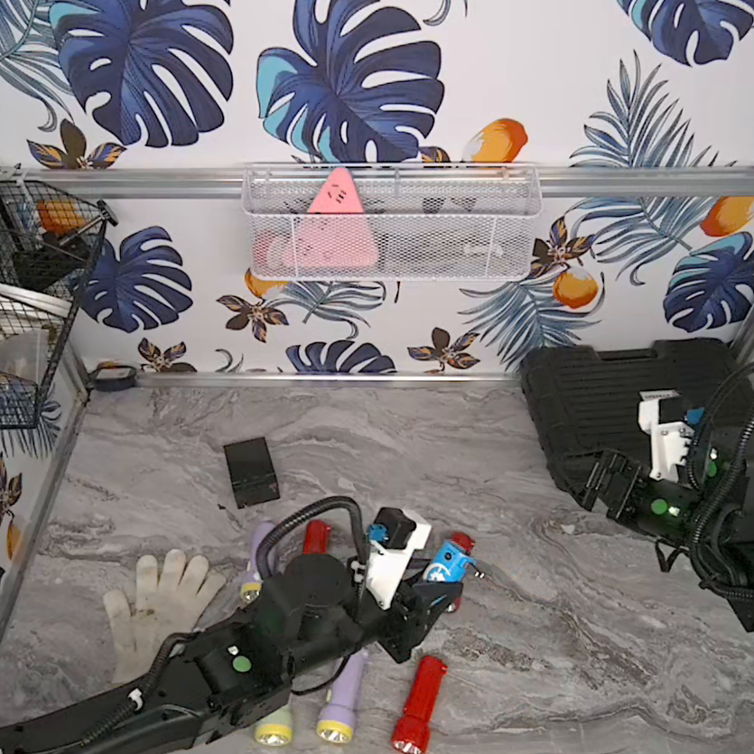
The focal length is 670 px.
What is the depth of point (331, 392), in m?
1.227
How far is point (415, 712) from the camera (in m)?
0.849
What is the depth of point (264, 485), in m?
1.044
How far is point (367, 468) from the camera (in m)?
1.120
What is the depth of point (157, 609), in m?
0.951
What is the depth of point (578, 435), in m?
1.063
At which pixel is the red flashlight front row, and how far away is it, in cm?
(411, 734), 81.3 cm
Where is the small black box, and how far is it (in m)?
(249, 463), 1.074 m
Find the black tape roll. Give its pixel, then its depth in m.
(107, 376), 1.247 m
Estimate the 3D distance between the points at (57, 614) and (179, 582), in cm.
17.3
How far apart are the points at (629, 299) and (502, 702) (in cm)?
69.6
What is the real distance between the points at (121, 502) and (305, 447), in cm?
30.9
